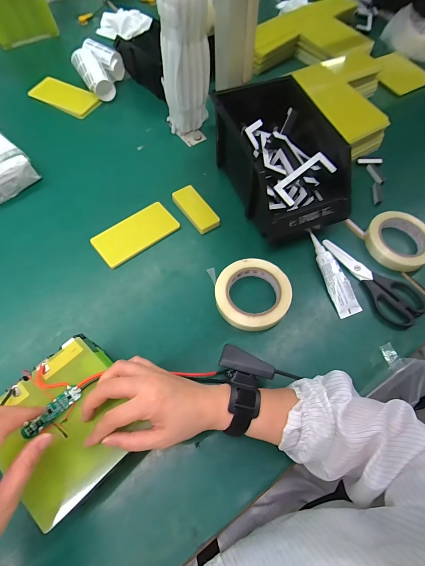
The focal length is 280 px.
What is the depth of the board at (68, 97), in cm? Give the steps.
Opposite edges: (37, 84), (94, 109)
True span across the view ~ 13.5 cm
Span in the image = sqrt((94 - 37)**2 + (109 - 84)**2) = 62 px
Depth = focal length * true span / span in the image = 280 * 13.5 / 62 = 61.0 cm
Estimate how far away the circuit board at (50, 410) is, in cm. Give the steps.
Opposite edges: (23, 438), (79, 388)
True span across the view ~ 8.1 cm
Span in the image = sqrt((79 - 23)**2 + (438 - 388)**2) = 75 px
Depth = focal length * true span / span in the image = 280 * 8.1 / 75 = 30.2 cm
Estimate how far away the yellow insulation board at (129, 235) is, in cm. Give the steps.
Opposite edges: (99, 255), (170, 214)
True span across the view ~ 14.0 cm
Span in the image = sqrt((170 - 99)**2 + (255 - 214)**2) = 82 px
Depth = focal length * true span / span in the image = 280 * 14.0 / 82 = 47.8 cm
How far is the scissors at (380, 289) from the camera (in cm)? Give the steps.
Opposite edges: (326, 239), (401, 328)
True span across the view ~ 19.4 cm
Span in the image = sqrt((401 - 326)**2 + (328 - 239)**2) = 116 px
Depth = focal length * true span / span in the image = 280 * 19.4 / 116 = 46.8 cm
